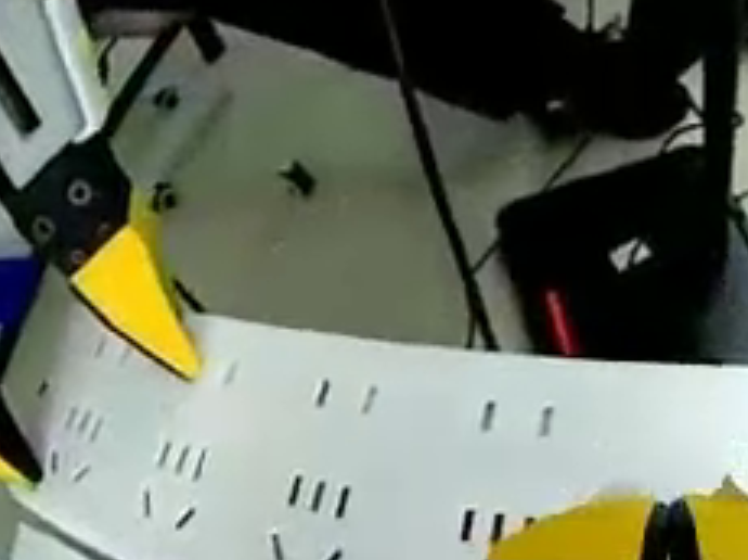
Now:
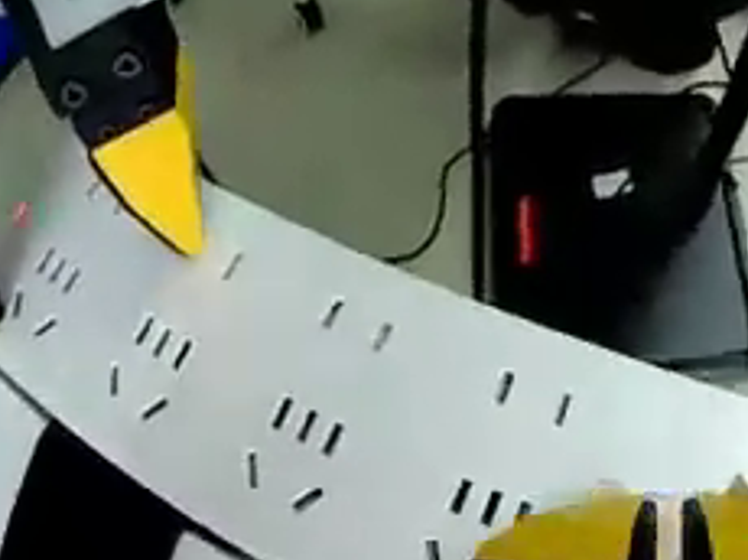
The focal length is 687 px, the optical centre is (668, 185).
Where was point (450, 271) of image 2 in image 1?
hidden
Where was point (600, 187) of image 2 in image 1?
[618, 261]
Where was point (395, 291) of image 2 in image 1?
[374, 358]
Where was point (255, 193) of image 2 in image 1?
hidden
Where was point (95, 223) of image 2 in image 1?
[107, 374]
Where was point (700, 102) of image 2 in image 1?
[688, 153]
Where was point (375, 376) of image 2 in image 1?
[370, 435]
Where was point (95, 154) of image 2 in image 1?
[76, 282]
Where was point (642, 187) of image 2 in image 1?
[658, 249]
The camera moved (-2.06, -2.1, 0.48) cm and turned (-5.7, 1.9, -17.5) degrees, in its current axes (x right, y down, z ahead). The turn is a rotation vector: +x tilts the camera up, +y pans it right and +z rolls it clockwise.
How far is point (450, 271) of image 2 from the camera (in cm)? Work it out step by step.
Same point in image 1: hidden, so can't triangulate
Depth by eye ~ 96.3 cm
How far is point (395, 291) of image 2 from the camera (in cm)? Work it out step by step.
Same point in image 1: (374, 358)
Lens distortion: too large to triangulate
Depth by eye ~ 14.4 cm
